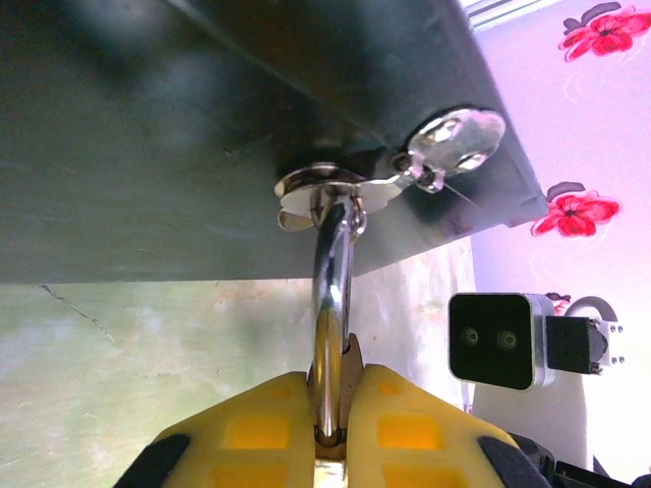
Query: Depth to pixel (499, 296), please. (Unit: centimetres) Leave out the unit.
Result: 18.1
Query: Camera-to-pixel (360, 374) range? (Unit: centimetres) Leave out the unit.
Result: 8.7
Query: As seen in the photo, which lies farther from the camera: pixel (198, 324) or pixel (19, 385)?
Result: pixel (198, 324)
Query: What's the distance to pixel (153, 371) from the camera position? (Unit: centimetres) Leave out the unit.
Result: 13.5
